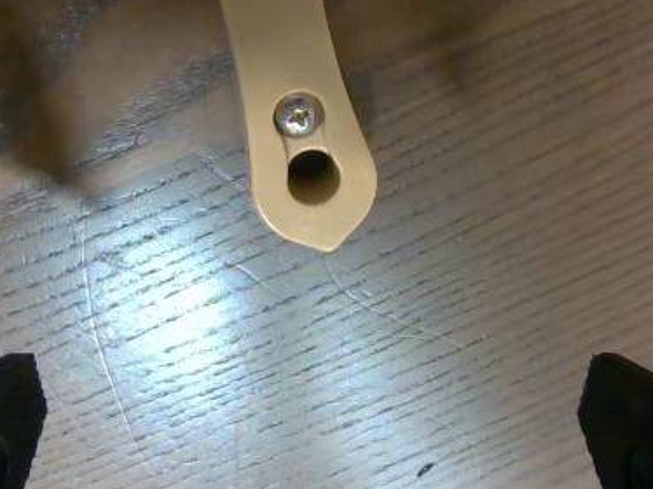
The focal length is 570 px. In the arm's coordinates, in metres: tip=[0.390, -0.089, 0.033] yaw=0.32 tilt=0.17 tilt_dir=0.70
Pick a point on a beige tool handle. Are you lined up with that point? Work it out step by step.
Beige tool handle: at (315, 180)
Where the gripper would land: (278, 273)
Error right in the picture: about 0.007 m
Error up in the picture: about 0.028 m
Picture right, in the arm's axes = (cos(yaw), sin(yaw)) = (cos(0.32), sin(0.32)) = (0.949, 0.315)
Picture up, in the arm's axes = (-sin(yaw), cos(yaw)) = (-0.315, 0.949)
Move = error right * picture right + error up * picture up = 0.007 * (0.949, 0.315) + 0.028 * (-0.315, 0.949) = (-0.002, 0.029) m
Goal = tip + move = (0.390, -0.089) + (-0.002, 0.029) = (0.388, -0.060) m
Distance to move = sqrt((-0.002)^2 + 0.029^2) = 0.029 m
Lined up (within 0.02 m)? 0.029 >= 0.02, so no
